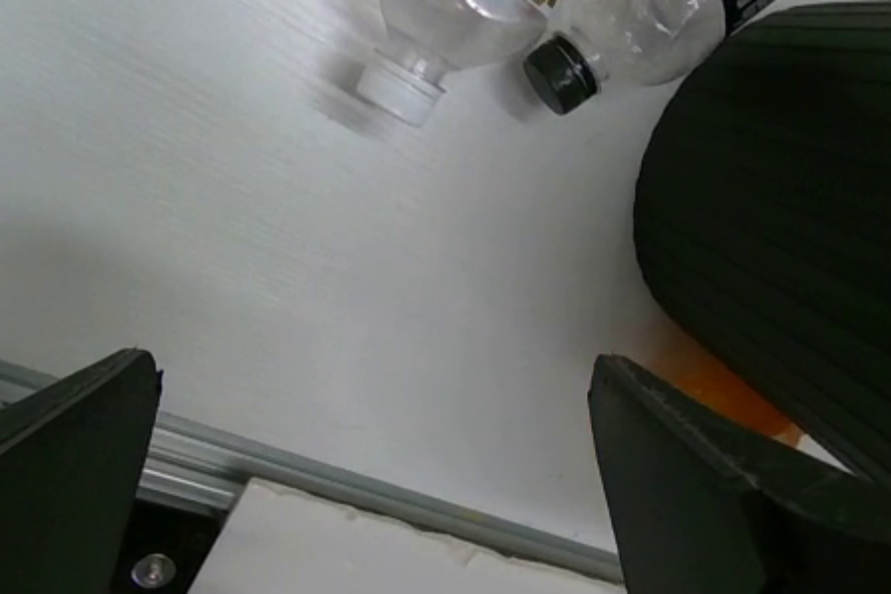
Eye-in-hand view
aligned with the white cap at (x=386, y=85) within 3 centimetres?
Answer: no
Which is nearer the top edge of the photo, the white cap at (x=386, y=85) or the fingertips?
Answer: the white cap at (x=386, y=85)
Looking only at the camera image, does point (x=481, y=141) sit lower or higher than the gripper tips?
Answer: higher
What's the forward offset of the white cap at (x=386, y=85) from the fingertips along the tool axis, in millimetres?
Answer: 159
